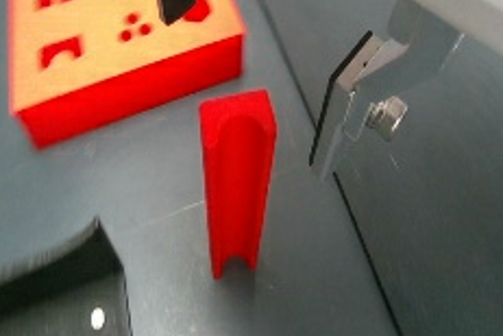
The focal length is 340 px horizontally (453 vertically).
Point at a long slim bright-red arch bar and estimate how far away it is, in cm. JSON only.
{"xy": [238, 132], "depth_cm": 18.6}
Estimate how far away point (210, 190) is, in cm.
19.9
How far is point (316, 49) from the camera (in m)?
0.37
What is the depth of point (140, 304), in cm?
28.2
